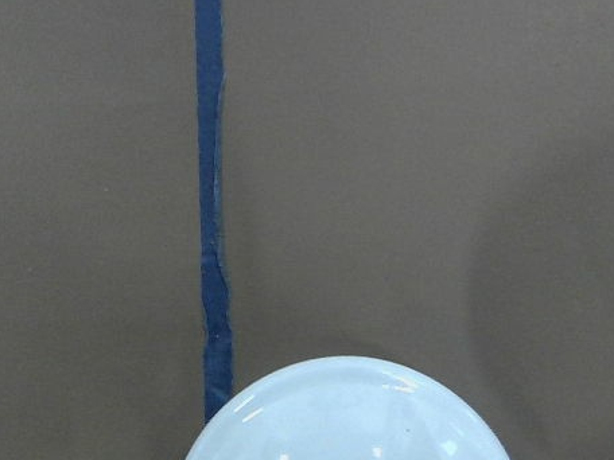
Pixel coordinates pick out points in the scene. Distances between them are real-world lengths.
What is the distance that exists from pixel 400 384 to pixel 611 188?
0.098 metres

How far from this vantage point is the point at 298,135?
0.215 metres

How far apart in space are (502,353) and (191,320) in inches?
4.08

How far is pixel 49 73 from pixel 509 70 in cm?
16.0

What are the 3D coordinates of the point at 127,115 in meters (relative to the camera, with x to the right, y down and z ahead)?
(-0.062, -0.040, 0.214)

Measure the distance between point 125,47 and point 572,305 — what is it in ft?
0.578

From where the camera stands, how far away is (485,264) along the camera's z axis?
212 millimetres

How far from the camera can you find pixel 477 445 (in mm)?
201

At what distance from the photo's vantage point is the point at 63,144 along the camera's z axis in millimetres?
213

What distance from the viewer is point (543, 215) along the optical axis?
214 mm

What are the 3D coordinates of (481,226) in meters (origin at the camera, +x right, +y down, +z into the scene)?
(0.059, -0.001, 0.213)

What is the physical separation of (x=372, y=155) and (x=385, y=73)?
0.029 m

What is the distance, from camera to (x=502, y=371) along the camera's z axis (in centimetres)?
21.0

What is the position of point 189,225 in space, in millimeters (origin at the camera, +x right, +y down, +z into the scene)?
(-40, -2, 212)

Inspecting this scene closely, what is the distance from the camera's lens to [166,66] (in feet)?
0.707

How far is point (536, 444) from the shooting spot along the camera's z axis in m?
0.208

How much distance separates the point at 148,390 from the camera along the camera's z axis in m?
0.208

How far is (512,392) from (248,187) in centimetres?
11.1
